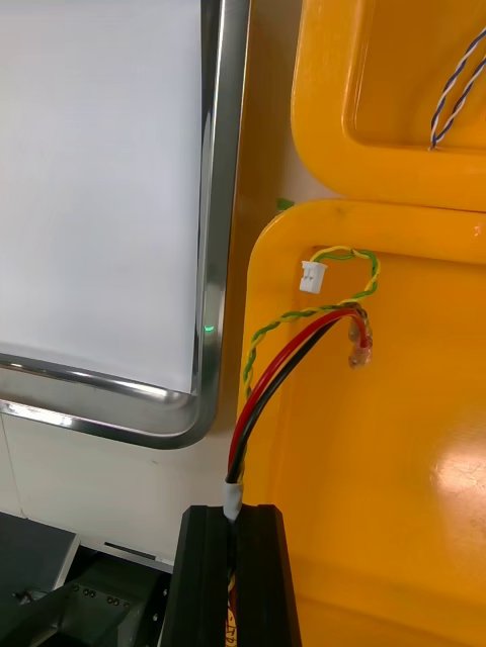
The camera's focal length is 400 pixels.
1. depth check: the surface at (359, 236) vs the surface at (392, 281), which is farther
The surface at (392, 281).
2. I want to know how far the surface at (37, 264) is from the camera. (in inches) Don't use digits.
Nine inches.
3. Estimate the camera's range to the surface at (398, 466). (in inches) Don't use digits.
Nine inches.
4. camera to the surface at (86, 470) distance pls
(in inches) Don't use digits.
Twelve inches.
